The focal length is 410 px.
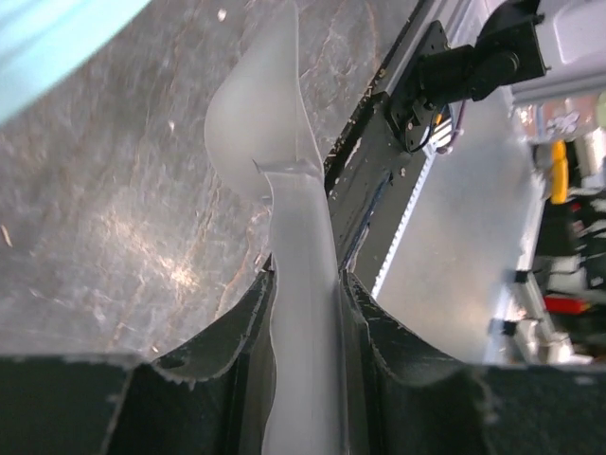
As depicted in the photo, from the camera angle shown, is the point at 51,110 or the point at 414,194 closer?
the point at 51,110

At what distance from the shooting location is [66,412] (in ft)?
0.102

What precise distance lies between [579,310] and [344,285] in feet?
14.242

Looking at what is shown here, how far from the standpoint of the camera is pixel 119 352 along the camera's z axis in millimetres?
250

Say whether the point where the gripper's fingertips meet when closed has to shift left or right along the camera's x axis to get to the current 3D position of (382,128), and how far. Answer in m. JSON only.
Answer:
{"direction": "right", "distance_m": 0.087}

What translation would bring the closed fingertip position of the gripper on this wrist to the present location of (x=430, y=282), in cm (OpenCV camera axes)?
(16.6, 5.4, 38.6)

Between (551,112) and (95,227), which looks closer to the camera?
(95,227)

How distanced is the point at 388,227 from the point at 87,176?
31.6 cm

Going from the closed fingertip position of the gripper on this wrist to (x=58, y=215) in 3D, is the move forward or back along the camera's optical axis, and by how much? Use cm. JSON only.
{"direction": "forward", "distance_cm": 7.8}

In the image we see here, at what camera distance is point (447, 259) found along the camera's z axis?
0.571m

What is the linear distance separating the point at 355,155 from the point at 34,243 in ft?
0.970

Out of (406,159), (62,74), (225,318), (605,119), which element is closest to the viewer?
(225,318)

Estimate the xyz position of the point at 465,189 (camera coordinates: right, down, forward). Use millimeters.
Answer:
(251, -59, 623)

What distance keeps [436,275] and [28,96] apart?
1.641 ft

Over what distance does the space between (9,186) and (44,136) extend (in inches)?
1.27

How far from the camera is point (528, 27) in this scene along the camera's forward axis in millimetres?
389

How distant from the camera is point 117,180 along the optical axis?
0.250 m

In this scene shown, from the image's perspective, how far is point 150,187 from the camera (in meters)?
0.264

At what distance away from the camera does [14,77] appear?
128mm

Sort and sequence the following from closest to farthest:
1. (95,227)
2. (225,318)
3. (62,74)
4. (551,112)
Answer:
(225,318)
(62,74)
(95,227)
(551,112)

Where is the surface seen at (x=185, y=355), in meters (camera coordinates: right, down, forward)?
(-0.022, 0.024, 0.075)

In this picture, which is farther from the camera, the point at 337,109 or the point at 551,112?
the point at 551,112

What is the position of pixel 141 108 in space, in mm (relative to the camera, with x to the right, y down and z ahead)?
(-102, -75, 261)

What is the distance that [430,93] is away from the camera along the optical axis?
493 mm

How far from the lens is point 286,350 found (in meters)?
0.118

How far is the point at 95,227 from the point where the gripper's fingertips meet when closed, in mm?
155

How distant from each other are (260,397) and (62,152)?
0.201 metres
